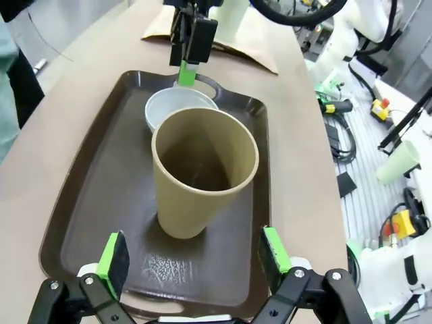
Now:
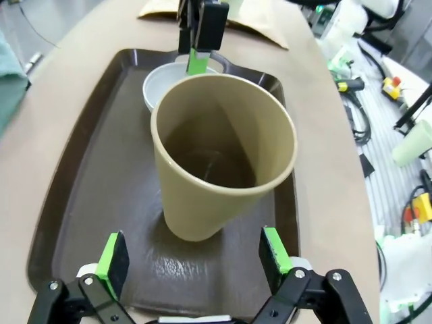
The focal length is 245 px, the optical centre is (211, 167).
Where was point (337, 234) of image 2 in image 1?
[309, 242]
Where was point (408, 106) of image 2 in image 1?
[394, 127]
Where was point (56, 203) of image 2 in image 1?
[67, 203]
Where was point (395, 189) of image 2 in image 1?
[376, 205]
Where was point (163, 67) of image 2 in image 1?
[163, 91]
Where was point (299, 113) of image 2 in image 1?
[282, 134]
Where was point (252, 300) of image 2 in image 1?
[230, 292]
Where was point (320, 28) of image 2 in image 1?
[319, 48]
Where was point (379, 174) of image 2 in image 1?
[361, 191]
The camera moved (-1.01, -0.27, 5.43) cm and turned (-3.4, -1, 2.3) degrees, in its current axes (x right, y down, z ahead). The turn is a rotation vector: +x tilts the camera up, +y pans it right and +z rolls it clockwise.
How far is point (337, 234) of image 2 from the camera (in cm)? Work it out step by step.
In image 1: (309, 242)
Lens distortion: too large to triangulate
Depth by eye ≈ 29.9 cm
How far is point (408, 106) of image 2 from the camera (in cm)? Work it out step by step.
In image 1: (394, 127)
Lens distortion: too large to triangulate
Depth by eye ≈ 74.9 cm
